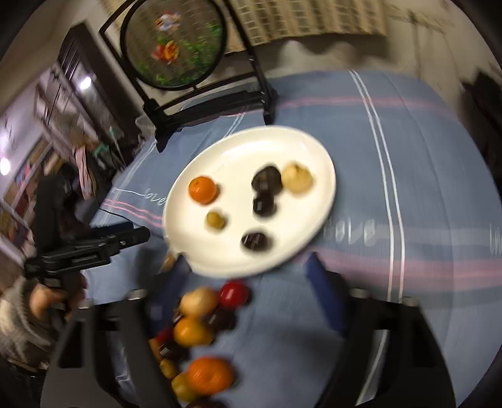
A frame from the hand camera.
Question: Which object is physically narrower, the orange at (203,189) or the white plate at (234,159)?
Answer: orange

Question: The white plate at (234,159) stays put while the black stand at (166,125) is moved to it. Is that move closer to the camera or farther from the camera?
Answer: closer

Question: Work out the camera-relative left/right, up/down and forward/back move that takes the black stand at (166,125) to the spot where the orange at (203,189) is. In inches, please.
Answer: 7.5 right, 8.9 down, 9.7 back

